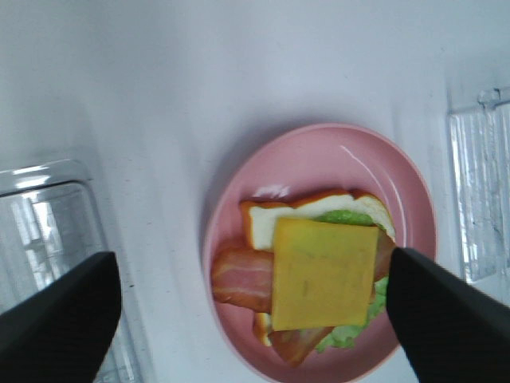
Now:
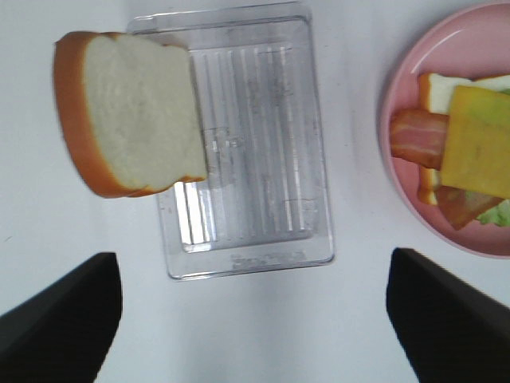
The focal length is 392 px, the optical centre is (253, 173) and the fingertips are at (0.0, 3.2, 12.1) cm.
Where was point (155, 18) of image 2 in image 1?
out of view
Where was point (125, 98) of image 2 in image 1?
out of view
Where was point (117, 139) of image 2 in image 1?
out of view
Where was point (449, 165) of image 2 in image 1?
[278, 308]
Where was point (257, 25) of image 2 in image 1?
out of view
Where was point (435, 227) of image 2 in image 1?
[268, 372]
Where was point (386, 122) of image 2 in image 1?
[207, 261]
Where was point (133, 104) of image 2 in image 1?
out of view
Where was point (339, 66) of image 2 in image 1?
[148, 202]
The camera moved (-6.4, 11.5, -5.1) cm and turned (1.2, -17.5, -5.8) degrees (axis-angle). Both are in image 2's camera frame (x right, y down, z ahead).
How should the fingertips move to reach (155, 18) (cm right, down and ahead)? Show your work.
In image 1: out of view, so can't triangulate
Estimated depth ~ 28.8 cm
Right of the camera = (x - centre x) * depth / focal length = (155 - 253) * 28.8 / 392 = -7.2 cm
Down from the camera = (y - centre y) * depth / focal length = (18 - 173) * 28.8 / 392 = -11.4 cm
Offset = (right, down, depth) - fingertips = (-7.2, -11.4, 28.8) - (0.0, 3.2, 12.1) = (-7.2, -14.6, 16.7) cm
If I closed now, would that point be between the fingertips? no
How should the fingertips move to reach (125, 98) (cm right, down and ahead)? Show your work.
In image 1: out of view, so can't triangulate
Estimated depth ~ 22.9 cm
Right of the camera = (x - centre x) * depth / focal length = (125 - 253) * 22.9 / 392 = -7.5 cm
Down from the camera = (y - centre y) * depth / focal length = (98 - 173) * 22.9 / 392 = -4.4 cm
Offset = (right, down, depth) - fingertips = (-7.5, -4.4, 22.9) - (0.0, 3.2, 12.1) = (-7.5, -7.6, 10.8) cm
If I closed now, would that point be between the fingertips? no
